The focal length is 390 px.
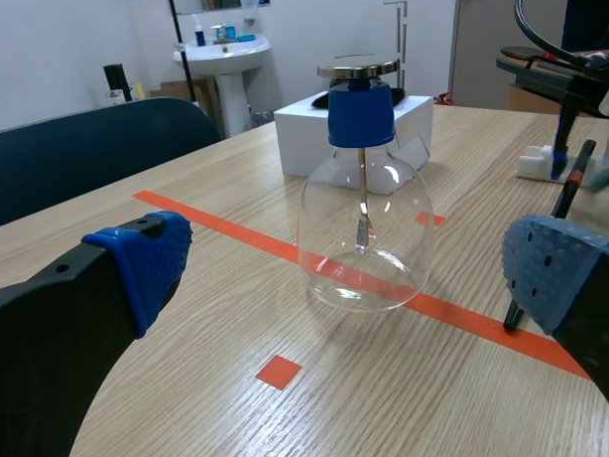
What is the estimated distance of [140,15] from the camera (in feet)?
6.473

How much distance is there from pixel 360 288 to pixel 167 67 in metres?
2.328

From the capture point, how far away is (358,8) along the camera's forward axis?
7.446ft

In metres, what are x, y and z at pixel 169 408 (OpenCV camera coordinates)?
(-0.072, 0.097, 0.207)

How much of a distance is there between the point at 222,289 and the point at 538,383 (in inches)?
8.27

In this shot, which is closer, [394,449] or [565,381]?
[394,449]

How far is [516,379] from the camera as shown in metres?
0.204

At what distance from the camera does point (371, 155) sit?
0.225m

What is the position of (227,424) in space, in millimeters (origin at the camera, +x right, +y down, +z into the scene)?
(-39, 99, 196)

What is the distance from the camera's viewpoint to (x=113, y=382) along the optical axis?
8.83 inches

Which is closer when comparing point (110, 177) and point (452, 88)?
point (110, 177)

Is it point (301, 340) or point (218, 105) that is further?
point (218, 105)

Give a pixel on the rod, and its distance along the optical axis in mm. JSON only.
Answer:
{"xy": [569, 190], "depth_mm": 333}

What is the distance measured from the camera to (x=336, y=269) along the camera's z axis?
0.231 meters

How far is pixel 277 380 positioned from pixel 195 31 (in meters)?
2.552

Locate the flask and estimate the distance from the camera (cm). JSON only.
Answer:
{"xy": [363, 218], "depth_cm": 22.0}

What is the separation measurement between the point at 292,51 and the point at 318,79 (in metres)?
0.249

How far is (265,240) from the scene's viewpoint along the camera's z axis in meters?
0.352

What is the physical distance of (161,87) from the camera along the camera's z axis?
2.172 m
